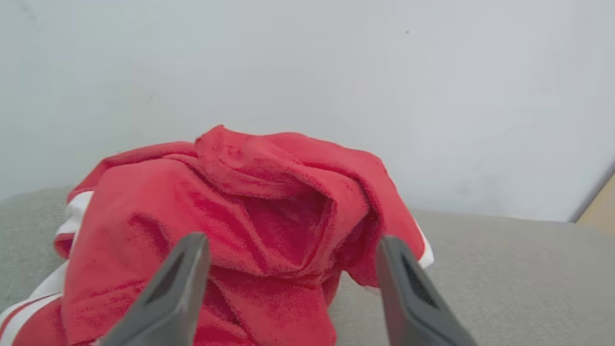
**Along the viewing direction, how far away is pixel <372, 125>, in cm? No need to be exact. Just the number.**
76

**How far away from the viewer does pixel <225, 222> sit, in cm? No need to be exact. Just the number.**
18

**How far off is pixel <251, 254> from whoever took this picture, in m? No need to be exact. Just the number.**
0.17

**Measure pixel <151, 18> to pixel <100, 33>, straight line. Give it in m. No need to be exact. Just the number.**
0.07

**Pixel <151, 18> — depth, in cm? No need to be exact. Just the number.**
55

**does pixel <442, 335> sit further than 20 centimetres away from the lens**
no

